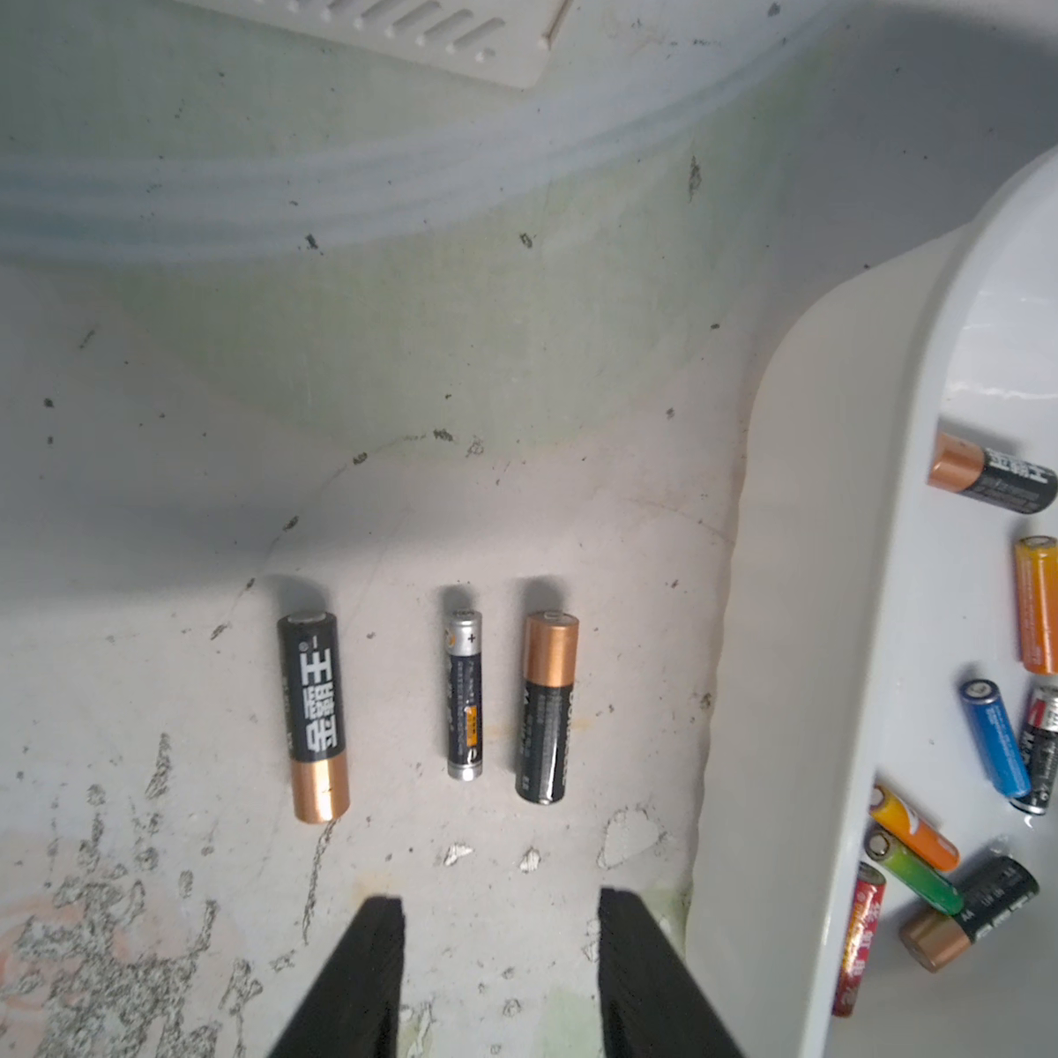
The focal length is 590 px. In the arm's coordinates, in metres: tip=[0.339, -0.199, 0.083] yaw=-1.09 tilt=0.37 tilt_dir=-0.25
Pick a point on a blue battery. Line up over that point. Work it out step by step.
Blue battery: at (979, 696)
Going straight down, the gripper lands at: (435, 708)
Error right in the picture ≈ 0.177 m
Error up in the picture ≈ -0.010 m (as if seen from straight overhead; perspective puts the point's pixel above the landing spot)
Picture right, in the arm's axes = (cos(yaw), sin(yaw)) = (cos(-1.09), sin(-1.09)) = (0.462, -0.887)
Picture up, in the arm's axes = (-sin(yaw), cos(yaw)) = (0.887, 0.462)
Move = error right × picture right + error up × picture up = 0.177 × (0.462, -0.887) + (-0.010) × (0.887, 0.462) = (0.073, -0.162) m
Goal = tip + move = (0.339, -0.199) + (0.073, -0.162) = (0.412, -0.361) m
Length of the move = √(0.073² + (-0.162)²) = 0.178 m
Already lined up (within 0.02 m)? 0.178 ≥ 0.02, so no
